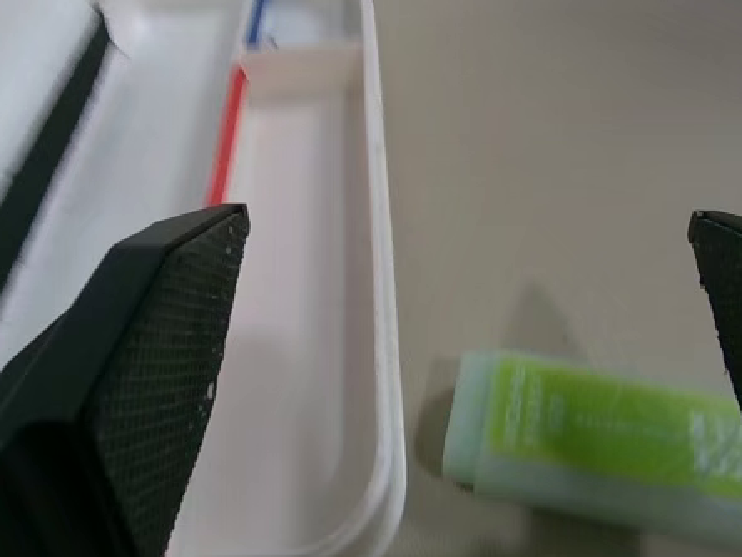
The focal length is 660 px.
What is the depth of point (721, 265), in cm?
9.7
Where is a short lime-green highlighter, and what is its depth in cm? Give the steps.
Location: (627, 454)
Opposite edges: (621, 524), (651, 385)
Size in pixels = sqrt((651 - 621)^2 + (524 - 385)^2) = 142 px
True size ≈ 2.6 cm
Depth = focal length * true size / size in pixels = 660 * 2.6 / 142 = 12.1 cm
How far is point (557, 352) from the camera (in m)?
0.130
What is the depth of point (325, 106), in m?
0.182
